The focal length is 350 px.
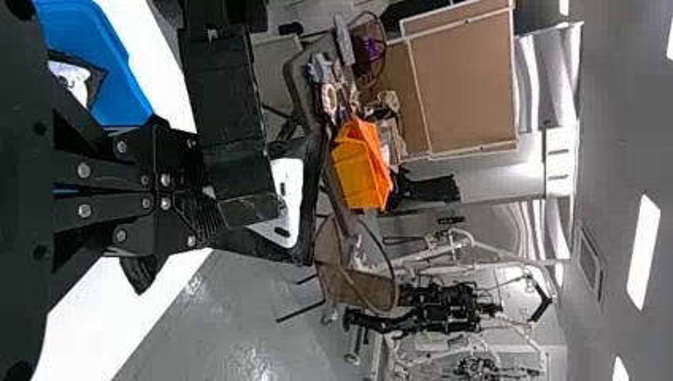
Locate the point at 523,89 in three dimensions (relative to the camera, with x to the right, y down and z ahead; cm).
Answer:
(199.3, -109.4, 377.1)

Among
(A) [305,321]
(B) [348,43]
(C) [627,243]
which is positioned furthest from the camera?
(C) [627,243]

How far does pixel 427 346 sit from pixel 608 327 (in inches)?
86.52

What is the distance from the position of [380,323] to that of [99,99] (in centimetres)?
300.3

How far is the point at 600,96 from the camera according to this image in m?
3.673

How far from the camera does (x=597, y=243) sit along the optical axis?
415.1cm

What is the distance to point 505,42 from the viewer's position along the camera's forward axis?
3.032 metres

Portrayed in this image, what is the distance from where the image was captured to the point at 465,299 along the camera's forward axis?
2.699 metres

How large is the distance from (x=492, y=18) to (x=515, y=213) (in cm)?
273.7

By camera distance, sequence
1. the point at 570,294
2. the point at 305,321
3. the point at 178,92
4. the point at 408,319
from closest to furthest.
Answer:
1. the point at 178,92
2. the point at 305,321
3. the point at 408,319
4. the point at 570,294

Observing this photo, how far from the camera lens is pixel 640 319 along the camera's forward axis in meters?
3.384

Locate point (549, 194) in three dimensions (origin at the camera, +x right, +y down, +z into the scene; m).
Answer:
(2.578, 0.068, 4.246)

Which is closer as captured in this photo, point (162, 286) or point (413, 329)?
point (162, 286)

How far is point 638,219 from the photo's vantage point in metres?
3.112

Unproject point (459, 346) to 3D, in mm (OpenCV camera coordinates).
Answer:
(1569, 2110, 4575)

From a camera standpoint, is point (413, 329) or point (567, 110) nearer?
point (413, 329)

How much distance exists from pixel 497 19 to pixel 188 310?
10.441 feet

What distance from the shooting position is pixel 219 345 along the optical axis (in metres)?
1.723

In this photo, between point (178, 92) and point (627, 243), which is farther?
point (627, 243)

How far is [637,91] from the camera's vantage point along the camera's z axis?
303.8 cm

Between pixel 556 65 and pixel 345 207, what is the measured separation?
3375 mm

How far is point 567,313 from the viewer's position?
5.433 meters

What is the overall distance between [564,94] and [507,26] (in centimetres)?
129.9
